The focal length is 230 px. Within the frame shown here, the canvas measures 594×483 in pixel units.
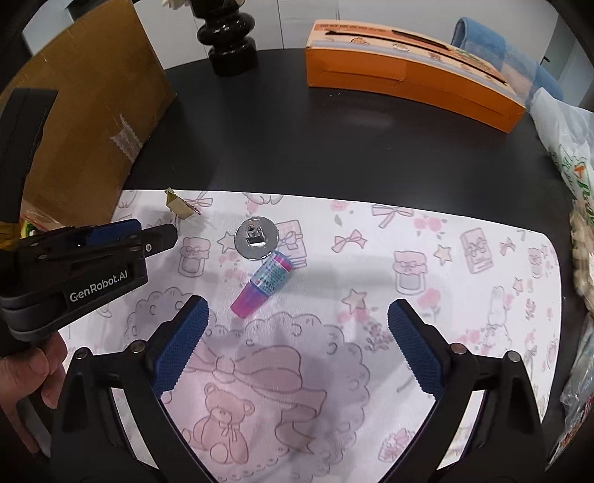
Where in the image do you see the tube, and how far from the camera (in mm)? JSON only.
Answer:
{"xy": [266, 283], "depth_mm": 160}

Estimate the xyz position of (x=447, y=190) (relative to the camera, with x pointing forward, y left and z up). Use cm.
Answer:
(19.6, -15.4, 4.6)

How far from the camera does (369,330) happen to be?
0.16m

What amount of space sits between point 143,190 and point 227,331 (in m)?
0.19

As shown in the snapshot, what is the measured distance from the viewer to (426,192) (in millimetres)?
196

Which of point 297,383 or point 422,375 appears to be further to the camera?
point 297,383

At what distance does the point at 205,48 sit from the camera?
1.070 ft

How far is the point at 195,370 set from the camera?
0.504 feet

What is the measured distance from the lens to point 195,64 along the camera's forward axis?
34.1cm

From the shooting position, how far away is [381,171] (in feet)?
0.68

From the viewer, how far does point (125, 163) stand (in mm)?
222

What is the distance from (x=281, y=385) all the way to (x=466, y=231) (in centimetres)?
21.5

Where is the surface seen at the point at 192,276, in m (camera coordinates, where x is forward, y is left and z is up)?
(0.183, 0.092, -0.037)

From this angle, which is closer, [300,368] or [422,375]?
[422,375]

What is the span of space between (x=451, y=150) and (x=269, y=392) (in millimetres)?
310

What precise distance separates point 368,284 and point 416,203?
0.298 ft

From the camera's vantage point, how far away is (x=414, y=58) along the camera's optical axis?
189mm

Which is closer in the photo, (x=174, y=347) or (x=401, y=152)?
(x=174, y=347)
